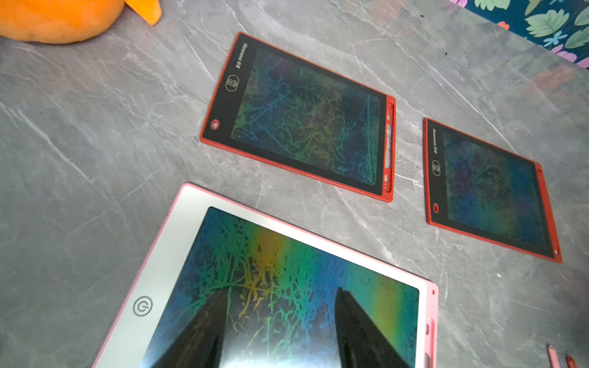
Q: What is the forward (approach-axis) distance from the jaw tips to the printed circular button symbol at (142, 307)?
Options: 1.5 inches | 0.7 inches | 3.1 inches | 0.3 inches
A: 1.5 inches
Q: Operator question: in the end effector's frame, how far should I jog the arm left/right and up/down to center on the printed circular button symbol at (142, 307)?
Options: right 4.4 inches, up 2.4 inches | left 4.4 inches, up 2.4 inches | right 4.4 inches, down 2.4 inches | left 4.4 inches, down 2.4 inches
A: left 4.4 inches, down 2.4 inches
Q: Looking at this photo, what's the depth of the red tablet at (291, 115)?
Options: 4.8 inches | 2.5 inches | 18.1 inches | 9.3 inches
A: 9.3 inches
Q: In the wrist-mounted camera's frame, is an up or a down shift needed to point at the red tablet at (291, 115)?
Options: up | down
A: up
